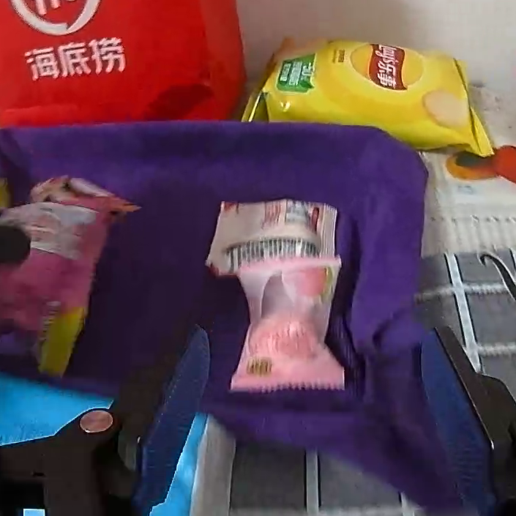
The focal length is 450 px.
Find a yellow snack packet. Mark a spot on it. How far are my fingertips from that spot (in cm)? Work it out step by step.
Where the fingertips would meet: at (319, 343), depth ≈ 12.9 cm
Yellow snack packet: at (414, 96), depth ≈ 33.5 cm
Forward = object depth - fingertip depth = 33.5 - 12.9 = 20.6 cm
Right of the fingertips ≈ 7.5 cm
Down from the fingertips ≈ -13.2 cm
Total distance = sqrt(forward^2 + right^2 + down^2) = sqrt(20.6^2 + 7.5^2 + (-13.2)^2) = 25.6 cm
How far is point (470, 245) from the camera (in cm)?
27.4
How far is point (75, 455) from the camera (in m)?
0.06
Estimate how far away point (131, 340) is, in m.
0.23
